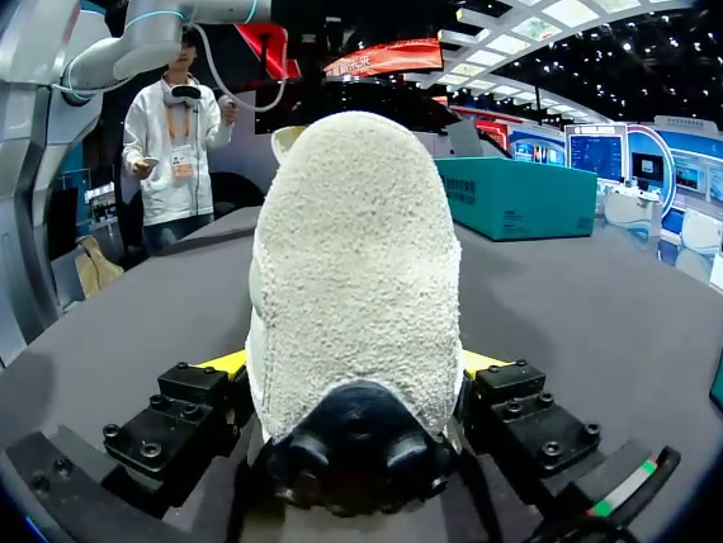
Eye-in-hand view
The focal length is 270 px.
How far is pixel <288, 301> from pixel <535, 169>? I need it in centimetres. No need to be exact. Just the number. 47
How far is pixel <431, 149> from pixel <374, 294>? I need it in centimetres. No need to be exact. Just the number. 278
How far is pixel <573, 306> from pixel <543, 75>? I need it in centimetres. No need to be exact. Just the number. 742
